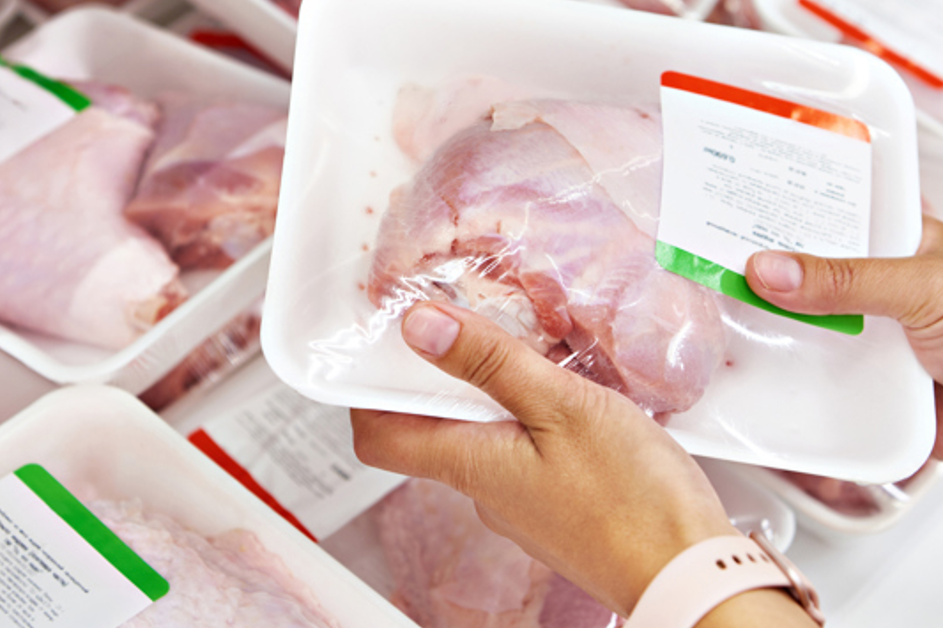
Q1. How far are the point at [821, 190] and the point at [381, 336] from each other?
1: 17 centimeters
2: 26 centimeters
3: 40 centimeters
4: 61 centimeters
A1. 1

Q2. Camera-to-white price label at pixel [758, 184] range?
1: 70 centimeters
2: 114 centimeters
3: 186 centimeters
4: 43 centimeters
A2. 4

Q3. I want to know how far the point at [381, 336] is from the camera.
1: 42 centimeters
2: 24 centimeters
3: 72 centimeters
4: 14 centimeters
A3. 1

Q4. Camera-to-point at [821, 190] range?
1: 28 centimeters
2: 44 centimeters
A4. 2

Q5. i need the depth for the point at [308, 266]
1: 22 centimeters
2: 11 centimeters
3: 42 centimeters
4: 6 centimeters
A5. 3

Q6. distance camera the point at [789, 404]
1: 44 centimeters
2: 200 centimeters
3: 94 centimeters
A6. 1

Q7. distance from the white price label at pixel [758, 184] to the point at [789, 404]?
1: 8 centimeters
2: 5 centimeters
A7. 1

